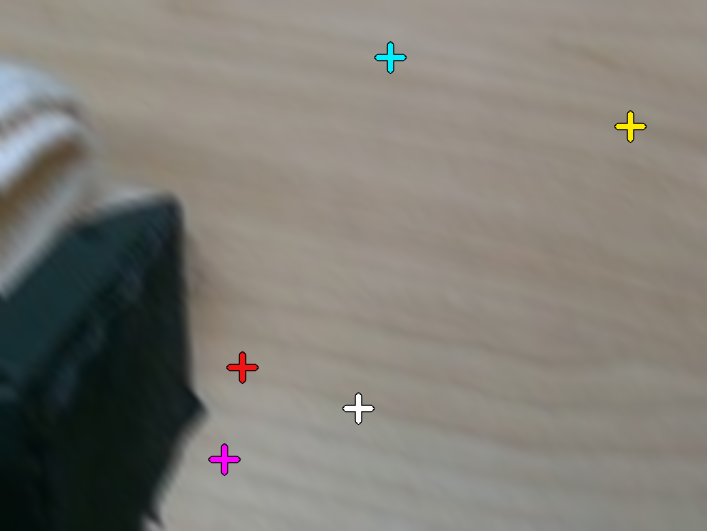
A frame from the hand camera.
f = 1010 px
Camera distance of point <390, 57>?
26.0 cm
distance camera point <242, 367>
20.2 cm
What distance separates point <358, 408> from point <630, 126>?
9.5 cm
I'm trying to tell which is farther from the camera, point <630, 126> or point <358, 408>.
point <630, 126>
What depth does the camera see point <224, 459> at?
18.9 cm
